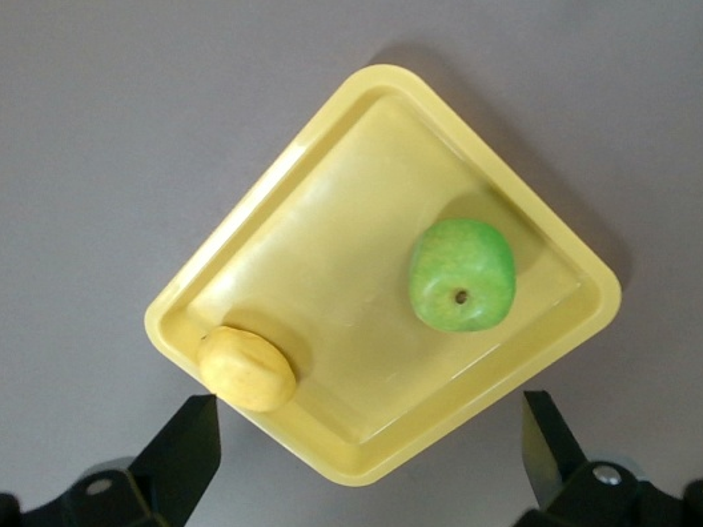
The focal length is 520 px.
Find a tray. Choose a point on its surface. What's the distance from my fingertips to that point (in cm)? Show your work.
Where the fingertips would meet: at (371, 402), depth ≈ 16.4 cm
Tray: at (302, 269), depth ≈ 43.5 cm
Forward = object depth - fingertip depth = 43.5 - 16.4 = 27.1 cm
Right of the fingertips ≈ -7.6 cm
Down from the fingertips ≈ -1.4 cm
Straight-line distance = √(forward² + right² + down²) = √(27.1² + (-7.6)² + (-1.4)²) = 28.2 cm
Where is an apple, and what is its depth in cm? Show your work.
Pixel: (462, 262)
Opposite edges: (462, 218), (462, 330)
Size in the image = 330 - 218 = 112 px
Real size ≈ 7.8 cm
Depth = focal length × real size / size in the image = 520 × 7.8 / 112 = 36.2 cm
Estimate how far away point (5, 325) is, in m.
0.502
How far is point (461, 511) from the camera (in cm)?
53.0
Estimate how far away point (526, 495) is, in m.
0.508
